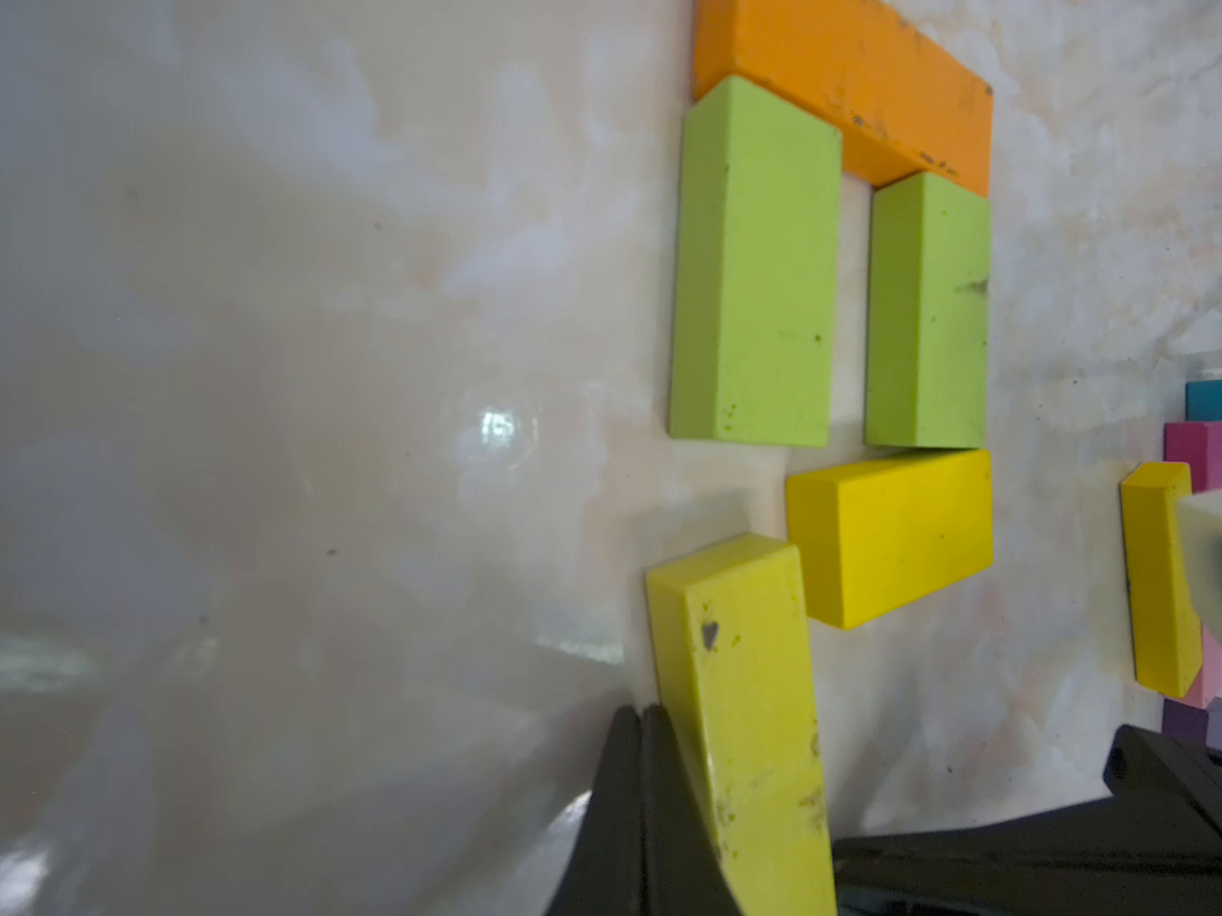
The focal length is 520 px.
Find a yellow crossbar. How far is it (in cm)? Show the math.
Position in the image: (892, 538)
Edges: (881, 459), (909, 602)
Size in pixels = sqrt((909 - 881)^2 + (602 - 459)^2) = 146 px
True size: about 3.2 cm
Distance from the camera = focal length * true size / size in pixels = 520 * 3.2 / 146 = 11.4 cm
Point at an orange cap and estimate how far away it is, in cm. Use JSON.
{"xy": [846, 86], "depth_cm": 10.4}
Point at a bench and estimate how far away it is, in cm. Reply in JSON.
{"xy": [233, 397], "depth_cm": 6.7}
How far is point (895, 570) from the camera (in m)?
0.115
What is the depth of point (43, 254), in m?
0.058
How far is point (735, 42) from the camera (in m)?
0.090
